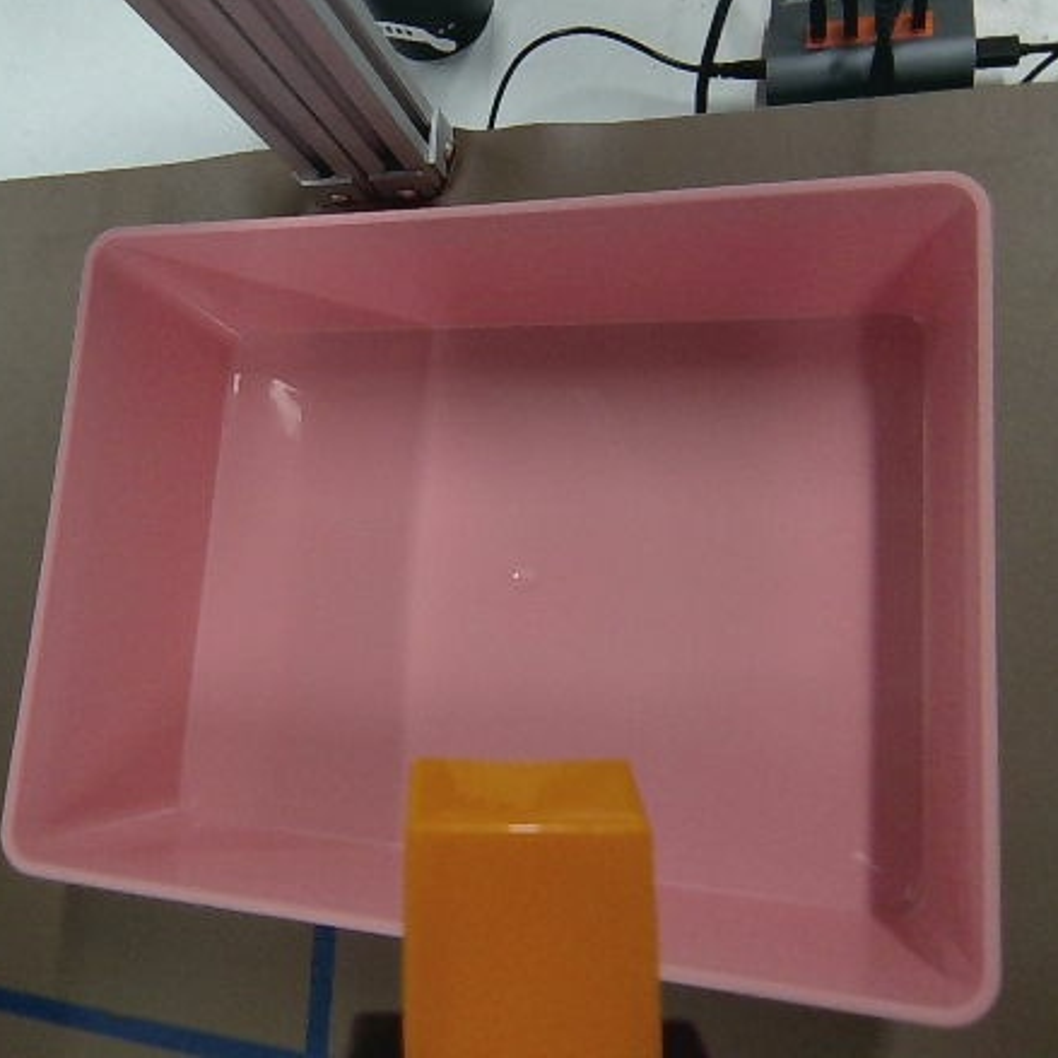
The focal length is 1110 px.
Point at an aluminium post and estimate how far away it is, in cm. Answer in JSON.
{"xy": [290, 49], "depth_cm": 40.1}
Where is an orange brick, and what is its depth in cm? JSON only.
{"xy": [529, 917], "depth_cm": 13.8}
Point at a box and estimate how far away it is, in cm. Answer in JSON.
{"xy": [504, 553], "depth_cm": 46.2}
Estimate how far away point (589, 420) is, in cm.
46.2
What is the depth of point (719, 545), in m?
0.434
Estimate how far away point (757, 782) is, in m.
0.413
